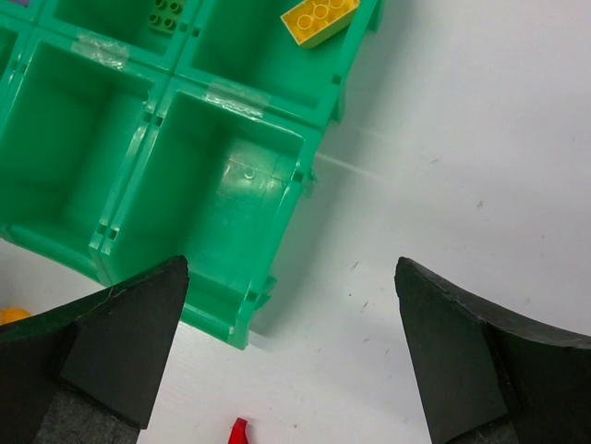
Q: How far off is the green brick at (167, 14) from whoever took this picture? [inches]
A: Around 13.4 in.
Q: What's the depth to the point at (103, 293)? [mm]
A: Around 103 mm.
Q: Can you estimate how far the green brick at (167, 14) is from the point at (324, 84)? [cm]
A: Around 16.4 cm.
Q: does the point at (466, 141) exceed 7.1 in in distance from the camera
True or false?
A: True.
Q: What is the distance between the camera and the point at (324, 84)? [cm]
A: Around 33.0 cm.
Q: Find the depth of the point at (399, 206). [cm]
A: Around 32.0 cm.
